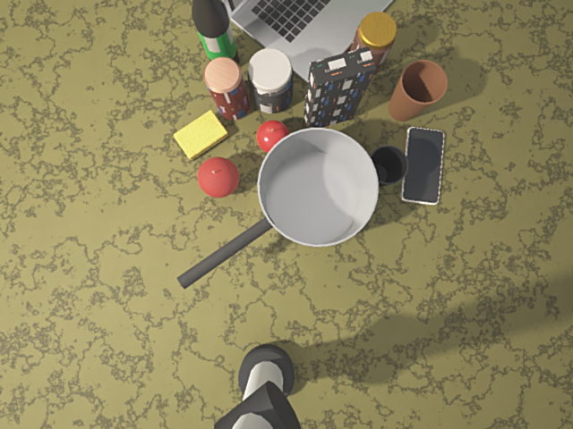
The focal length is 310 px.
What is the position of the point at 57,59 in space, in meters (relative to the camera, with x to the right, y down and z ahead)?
(-0.485, -0.329, 0.664)

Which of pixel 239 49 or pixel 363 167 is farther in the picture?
pixel 239 49

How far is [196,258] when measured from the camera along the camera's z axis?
0.619 metres

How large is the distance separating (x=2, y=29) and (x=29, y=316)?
2.004ft

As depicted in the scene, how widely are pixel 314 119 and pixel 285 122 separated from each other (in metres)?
0.082

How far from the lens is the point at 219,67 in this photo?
53.3 centimetres

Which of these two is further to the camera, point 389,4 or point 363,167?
point 389,4

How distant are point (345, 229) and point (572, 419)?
55.0 centimetres

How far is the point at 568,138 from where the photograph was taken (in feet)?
2.115

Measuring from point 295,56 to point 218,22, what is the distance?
7.43 inches

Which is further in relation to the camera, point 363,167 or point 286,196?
point 286,196

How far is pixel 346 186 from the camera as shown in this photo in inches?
24.81

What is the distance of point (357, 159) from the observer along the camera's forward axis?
56.7 cm

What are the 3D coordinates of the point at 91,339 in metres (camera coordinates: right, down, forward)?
(-0.375, 0.240, 0.603)

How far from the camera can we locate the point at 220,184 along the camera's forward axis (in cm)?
56.7

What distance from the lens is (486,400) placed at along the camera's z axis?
23.23 inches

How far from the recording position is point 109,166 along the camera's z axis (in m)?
0.639

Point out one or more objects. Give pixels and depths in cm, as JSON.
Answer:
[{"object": "phone", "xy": [423, 165], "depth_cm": 63.0}, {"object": "cup", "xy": [419, 88], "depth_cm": 61.4}, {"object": "jar", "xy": [376, 36], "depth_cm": 55.8}]
